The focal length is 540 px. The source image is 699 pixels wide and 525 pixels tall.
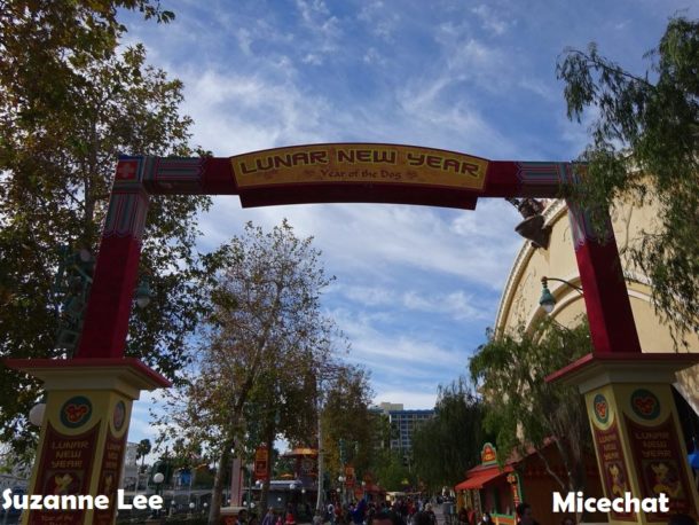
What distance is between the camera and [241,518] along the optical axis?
1471 centimetres

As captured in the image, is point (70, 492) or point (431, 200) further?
point (431, 200)

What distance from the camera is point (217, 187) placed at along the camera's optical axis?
9844mm

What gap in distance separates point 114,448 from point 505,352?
468 inches

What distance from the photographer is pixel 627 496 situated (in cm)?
743

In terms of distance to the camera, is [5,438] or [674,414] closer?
[674,414]

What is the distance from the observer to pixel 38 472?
7258 mm

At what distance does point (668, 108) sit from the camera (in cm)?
715

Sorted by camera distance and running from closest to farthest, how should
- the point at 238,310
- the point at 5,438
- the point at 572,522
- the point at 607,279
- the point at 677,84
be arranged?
the point at 677,84 < the point at 607,279 < the point at 572,522 < the point at 5,438 < the point at 238,310

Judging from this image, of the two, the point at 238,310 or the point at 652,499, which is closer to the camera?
the point at 652,499

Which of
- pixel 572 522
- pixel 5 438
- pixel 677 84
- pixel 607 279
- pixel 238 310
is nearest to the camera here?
pixel 677 84

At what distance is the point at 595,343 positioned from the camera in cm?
870

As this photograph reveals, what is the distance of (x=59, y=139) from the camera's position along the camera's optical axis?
43.6 feet

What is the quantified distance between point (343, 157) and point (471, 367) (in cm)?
972

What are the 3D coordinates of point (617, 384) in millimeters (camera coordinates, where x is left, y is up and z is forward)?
(-3873, -1766, 7812)

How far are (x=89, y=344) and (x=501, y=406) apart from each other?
41.5 feet

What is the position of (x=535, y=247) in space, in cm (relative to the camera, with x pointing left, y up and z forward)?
(-814, 68, 2359)

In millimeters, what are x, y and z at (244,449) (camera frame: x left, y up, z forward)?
(4006, -7159, 20625)

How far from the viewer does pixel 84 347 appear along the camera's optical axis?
812 centimetres

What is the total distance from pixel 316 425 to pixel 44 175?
20.0 meters

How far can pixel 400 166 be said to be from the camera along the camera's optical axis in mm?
9938

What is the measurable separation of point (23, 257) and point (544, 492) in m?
19.4

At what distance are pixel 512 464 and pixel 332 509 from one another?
49.2 ft
